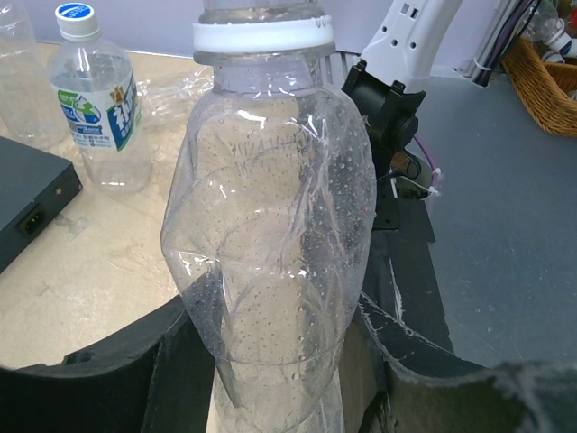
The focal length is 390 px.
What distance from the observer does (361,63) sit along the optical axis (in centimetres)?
40.5

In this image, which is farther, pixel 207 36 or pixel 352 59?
pixel 352 59

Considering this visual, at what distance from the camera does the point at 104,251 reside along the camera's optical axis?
0.416m

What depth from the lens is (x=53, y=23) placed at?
2.151ft

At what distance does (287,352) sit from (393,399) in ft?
0.116

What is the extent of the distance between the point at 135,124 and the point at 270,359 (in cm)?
37.8

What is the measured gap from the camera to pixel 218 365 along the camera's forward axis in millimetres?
101

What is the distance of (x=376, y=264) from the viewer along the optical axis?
1.440 ft

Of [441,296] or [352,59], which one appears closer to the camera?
[441,296]

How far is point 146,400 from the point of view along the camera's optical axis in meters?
0.073

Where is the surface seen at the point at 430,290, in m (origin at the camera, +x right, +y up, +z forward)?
(0.157, -0.081, 0.426)

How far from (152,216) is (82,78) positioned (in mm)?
162

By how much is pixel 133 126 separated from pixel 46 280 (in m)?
0.177

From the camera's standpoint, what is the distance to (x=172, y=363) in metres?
0.088

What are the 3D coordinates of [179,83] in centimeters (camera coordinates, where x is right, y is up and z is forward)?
(-15.4, 18.9, 55.7)

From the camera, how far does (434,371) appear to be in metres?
0.064

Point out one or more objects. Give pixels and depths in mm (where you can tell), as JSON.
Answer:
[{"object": "white skirt", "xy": [263, 38], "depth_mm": 74}, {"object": "crumpled clear bottle", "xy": [272, 225]}]
